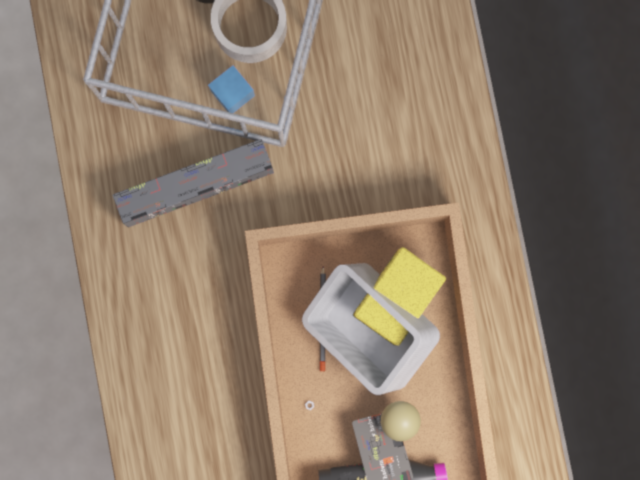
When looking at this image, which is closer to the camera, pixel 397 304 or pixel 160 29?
pixel 397 304

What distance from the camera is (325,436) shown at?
175.3 centimetres

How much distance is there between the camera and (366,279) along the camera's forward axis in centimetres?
168.6

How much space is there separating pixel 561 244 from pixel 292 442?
66.3 cm

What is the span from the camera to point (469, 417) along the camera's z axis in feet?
5.758

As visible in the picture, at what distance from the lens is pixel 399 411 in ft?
5.470

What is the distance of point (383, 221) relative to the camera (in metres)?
1.705

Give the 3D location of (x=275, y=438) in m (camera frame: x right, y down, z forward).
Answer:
(-0.053, 0.236, 1.682)

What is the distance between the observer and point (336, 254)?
1.773 m

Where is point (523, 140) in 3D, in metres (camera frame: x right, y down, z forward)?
(0.341, -0.167, 2.373)

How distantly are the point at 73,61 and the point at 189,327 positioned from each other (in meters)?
0.370

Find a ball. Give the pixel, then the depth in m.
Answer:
(400, 421), 1.663 m

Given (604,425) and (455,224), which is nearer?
(455,224)

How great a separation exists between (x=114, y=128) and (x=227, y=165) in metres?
0.163

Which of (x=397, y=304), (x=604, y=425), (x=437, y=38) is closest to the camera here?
(x=397, y=304)

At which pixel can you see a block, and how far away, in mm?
(231,90), 1755 mm

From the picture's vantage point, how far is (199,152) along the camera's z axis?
1788 millimetres

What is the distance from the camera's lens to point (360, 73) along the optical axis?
179.7 cm

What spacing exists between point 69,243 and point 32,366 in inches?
9.10
